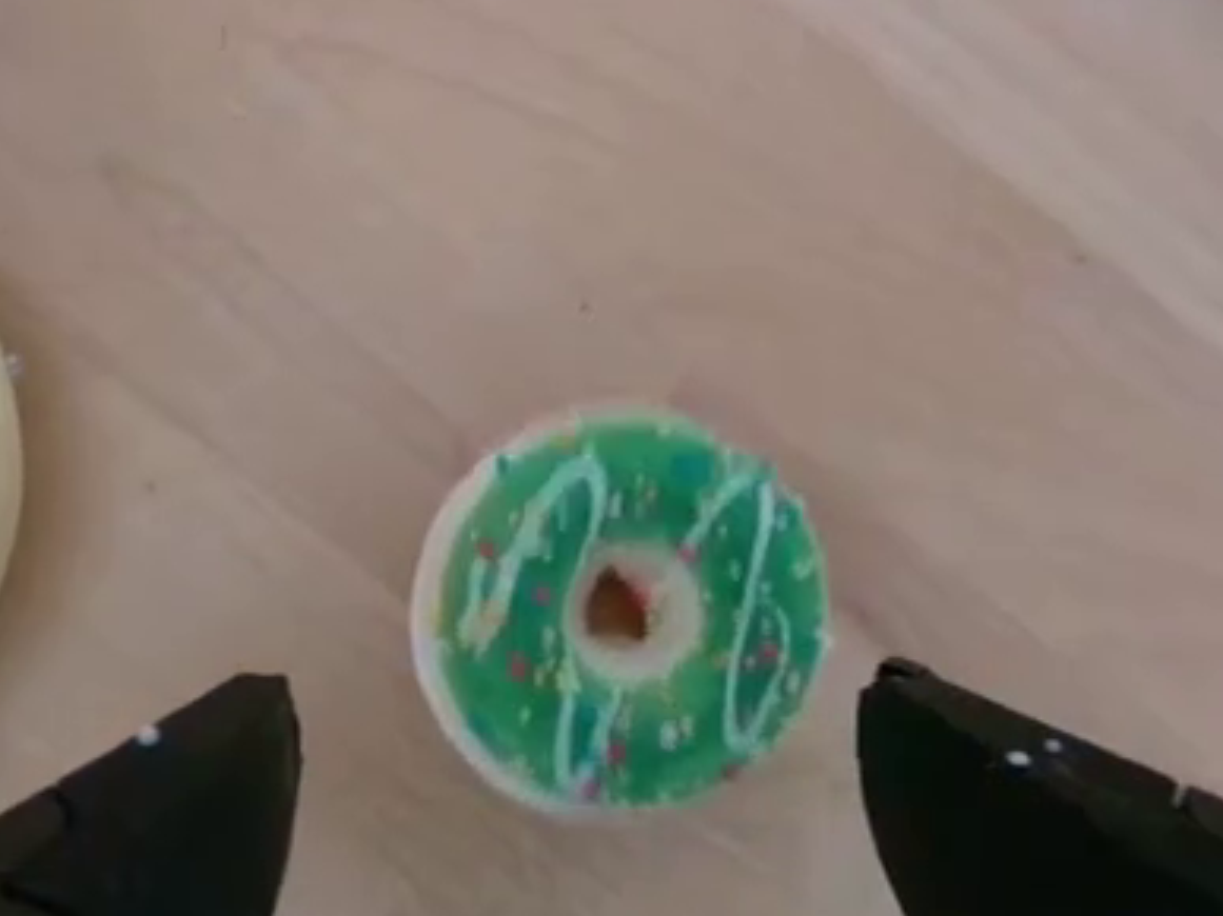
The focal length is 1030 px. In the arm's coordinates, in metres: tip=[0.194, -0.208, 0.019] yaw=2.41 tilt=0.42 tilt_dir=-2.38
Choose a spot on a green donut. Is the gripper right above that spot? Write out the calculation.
Green donut: pixel (617, 608)
Where the gripper would land: (574, 697)
Gap right in the picture: about 0.005 m
Gap up in the picture: about 0.010 m
Picture right, in the arm's axes = (cos(yaw), sin(yaw)) = (cos(2.41), sin(2.41)) = (-0.744, 0.668)
Picture up, in the arm's axes = (-sin(yaw), cos(yaw)) = (-0.668, -0.744)
Move = gap right * picture right + gap up * picture up = 0.005 * (-0.744, 0.668) + 0.010 * (-0.668, -0.744) = (-0.010, -0.004) m
New position = tip + move = (0.194, -0.208) + (-0.010, -0.004) = (0.184, -0.212) m
Distance to move = sqrt((-0.010)^2 + (-0.004)^2) = 0.011 m
Lined up (within 0.02 m)? 0.011 < 0.02, so yes
